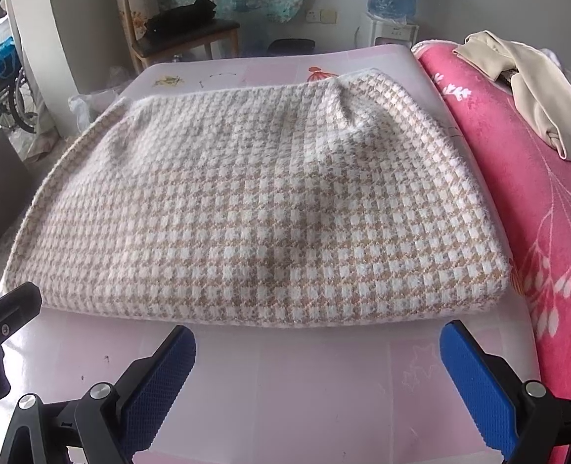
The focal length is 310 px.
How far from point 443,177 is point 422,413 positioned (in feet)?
0.61

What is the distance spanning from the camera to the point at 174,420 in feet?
0.58

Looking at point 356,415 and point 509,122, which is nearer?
point 356,415

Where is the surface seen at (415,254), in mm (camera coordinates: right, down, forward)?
(89, 15, 196)

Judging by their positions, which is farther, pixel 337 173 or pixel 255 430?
pixel 337 173

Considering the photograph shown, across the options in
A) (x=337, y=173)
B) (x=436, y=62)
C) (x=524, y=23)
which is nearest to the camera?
(x=337, y=173)

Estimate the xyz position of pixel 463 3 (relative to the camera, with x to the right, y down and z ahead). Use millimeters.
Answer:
(981, -1355, 1157)

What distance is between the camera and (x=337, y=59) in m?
0.50

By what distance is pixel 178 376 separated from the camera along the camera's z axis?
0.10 m

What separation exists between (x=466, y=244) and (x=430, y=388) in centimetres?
10.7

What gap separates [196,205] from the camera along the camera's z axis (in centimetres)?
22.4

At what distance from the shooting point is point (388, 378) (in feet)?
0.61

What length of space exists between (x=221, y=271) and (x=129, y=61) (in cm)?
179.4

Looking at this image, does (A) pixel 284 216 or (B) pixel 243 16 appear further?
(B) pixel 243 16

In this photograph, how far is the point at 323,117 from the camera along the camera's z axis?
0.29m

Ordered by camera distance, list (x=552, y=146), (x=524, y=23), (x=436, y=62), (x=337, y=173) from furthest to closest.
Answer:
(x=524, y=23) > (x=436, y=62) > (x=552, y=146) > (x=337, y=173)

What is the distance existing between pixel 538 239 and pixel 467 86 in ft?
0.94

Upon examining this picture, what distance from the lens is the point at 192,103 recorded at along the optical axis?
31.7cm

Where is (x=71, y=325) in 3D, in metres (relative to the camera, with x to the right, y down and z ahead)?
(-0.202, 0.083, 0.222)

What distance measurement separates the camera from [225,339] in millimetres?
213

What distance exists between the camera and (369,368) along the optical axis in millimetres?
191

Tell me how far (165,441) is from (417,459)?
0.582 feet

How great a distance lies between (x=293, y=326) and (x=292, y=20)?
1.72m
